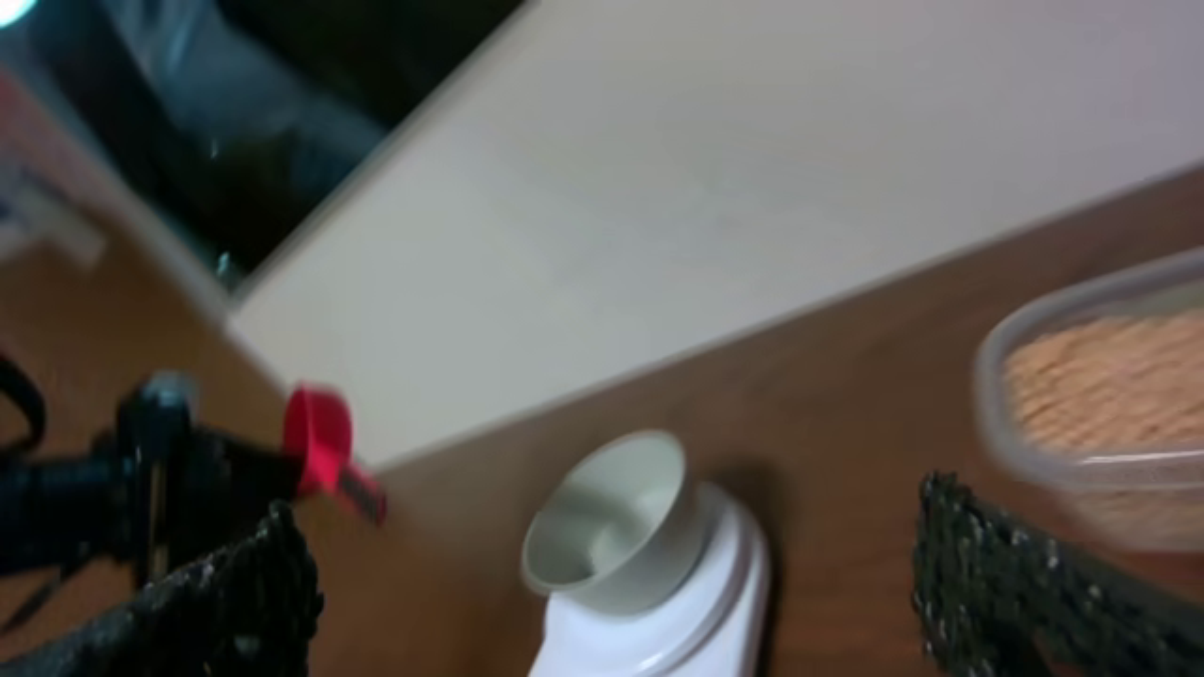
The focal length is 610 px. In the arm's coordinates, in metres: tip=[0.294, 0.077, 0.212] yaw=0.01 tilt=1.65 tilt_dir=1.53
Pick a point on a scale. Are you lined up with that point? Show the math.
Scale: at (691, 638)
Spot straight below the gripper: below the picture
Error right in the picture ≈ -0.070 m
Error up in the picture ≈ 0.174 m
Picture right, in the arm's axes = (cos(yaw), sin(yaw)) = (cos(0.01), sin(0.01)) = (1.000, 0.010)
Picture up, in the arm's axes = (-sin(yaw), cos(yaw)) = (-0.010, 1.000)
Move = error right * picture right + error up * picture up = -0.070 * (1.000, 0.010) + 0.174 * (-0.010, 1.000) = (-0.072, 0.173) m
Goal = tip + move = (0.294, 0.077) + (-0.072, 0.173) = (0.222, 0.250) m
Distance to move = sqrt((-0.072)^2 + 0.173^2) = 0.187 m
Lined up (within 0.02 m)? 0.187 >= 0.02, so no
